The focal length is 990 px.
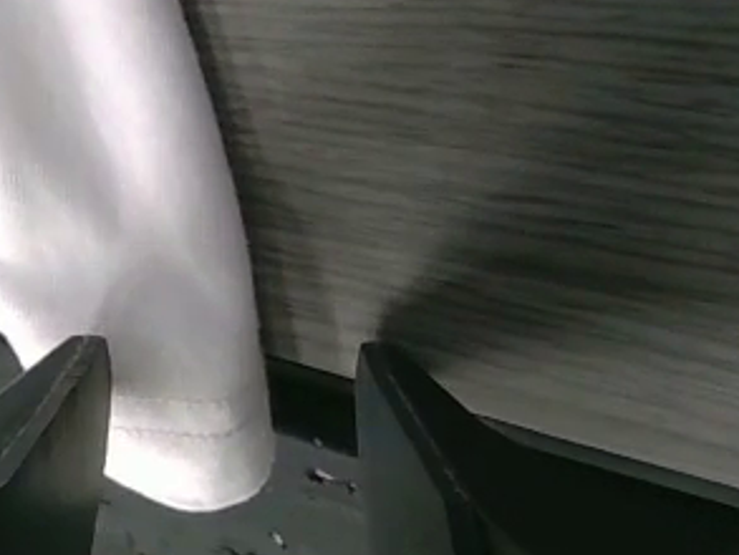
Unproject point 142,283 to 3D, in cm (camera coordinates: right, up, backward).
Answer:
(-3.4, -0.1, -14.4)

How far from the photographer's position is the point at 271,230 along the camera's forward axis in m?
0.145

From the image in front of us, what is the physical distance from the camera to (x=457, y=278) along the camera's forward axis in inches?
5.29

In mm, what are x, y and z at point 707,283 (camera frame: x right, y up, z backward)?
(38, -1, -117)

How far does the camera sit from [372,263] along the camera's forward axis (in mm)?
140

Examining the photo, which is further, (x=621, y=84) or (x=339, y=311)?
(x=339, y=311)

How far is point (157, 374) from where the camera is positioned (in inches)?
5.95

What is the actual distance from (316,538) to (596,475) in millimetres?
69

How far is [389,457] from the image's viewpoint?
0.387 feet

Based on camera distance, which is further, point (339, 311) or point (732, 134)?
point (339, 311)

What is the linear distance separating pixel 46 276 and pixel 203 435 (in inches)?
1.37

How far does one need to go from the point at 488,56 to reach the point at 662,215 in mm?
26

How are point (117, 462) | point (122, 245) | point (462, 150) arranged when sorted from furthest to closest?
point (117, 462) > point (122, 245) > point (462, 150)

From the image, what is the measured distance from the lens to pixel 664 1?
98 millimetres

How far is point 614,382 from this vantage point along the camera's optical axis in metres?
0.134

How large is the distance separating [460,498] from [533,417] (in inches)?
2.33

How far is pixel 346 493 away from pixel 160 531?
69mm

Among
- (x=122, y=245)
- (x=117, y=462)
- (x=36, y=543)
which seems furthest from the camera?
(x=117, y=462)

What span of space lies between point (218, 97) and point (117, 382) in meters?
0.051

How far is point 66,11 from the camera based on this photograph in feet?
0.402

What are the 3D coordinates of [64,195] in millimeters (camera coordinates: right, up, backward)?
(-45, 12, -140)

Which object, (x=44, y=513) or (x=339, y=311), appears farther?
(x=339, y=311)

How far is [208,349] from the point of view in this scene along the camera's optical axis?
146 mm
